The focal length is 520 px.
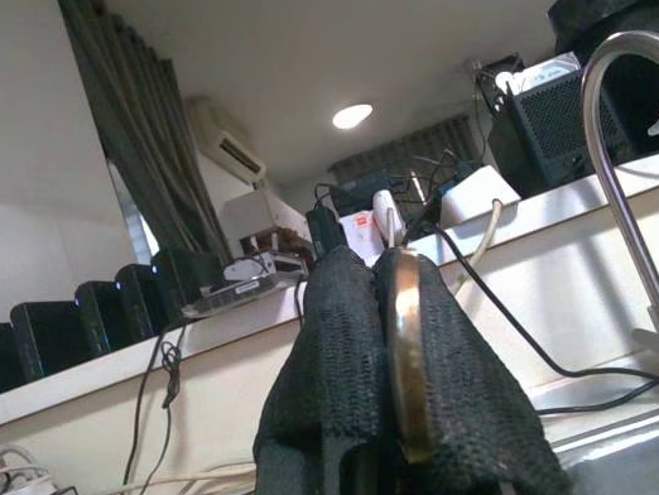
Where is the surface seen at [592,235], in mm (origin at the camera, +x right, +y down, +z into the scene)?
(308, -14, 591)

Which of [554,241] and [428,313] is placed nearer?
[428,313]

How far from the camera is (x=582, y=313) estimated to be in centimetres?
58.7

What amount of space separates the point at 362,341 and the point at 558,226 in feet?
1.945

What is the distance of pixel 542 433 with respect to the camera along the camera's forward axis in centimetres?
6.3

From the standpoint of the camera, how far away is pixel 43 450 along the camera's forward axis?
26.65 inches

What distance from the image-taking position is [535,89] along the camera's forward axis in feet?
2.263

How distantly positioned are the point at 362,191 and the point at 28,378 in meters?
0.534

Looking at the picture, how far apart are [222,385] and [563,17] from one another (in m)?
0.685

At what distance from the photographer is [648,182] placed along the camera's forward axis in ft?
1.837

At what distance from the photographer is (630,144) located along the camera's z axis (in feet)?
2.179

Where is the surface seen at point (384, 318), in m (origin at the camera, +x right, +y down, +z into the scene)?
(0.008, 0.010, 0.071)

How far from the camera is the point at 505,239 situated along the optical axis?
22.96 inches

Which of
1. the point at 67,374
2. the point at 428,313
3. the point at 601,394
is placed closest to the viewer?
the point at 428,313

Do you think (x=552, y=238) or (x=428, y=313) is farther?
(x=552, y=238)

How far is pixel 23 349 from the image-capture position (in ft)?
2.381

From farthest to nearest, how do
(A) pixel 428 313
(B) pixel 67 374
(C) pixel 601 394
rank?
1. (B) pixel 67 374
2. (C) pixel 601 394
3. (A) pixel 428 313

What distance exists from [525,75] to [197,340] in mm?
571

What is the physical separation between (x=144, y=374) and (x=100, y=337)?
5.45 inches

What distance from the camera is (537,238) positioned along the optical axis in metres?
0.601

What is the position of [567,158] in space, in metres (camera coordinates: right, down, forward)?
(0.318, -0.119, 0.673)

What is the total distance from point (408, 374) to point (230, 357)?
613mm

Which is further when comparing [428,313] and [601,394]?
[601,394]
